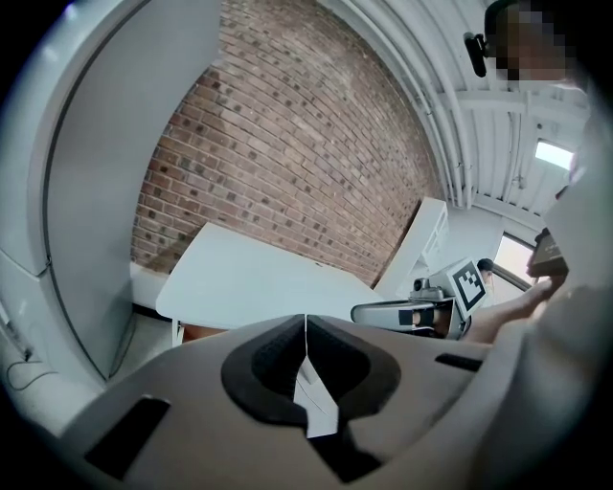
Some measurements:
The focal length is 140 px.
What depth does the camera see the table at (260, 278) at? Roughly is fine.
approx. 0.48 m
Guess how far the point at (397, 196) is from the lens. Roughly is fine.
approx. 1.26 m
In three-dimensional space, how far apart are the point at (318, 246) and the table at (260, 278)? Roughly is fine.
approx. 0.64 m
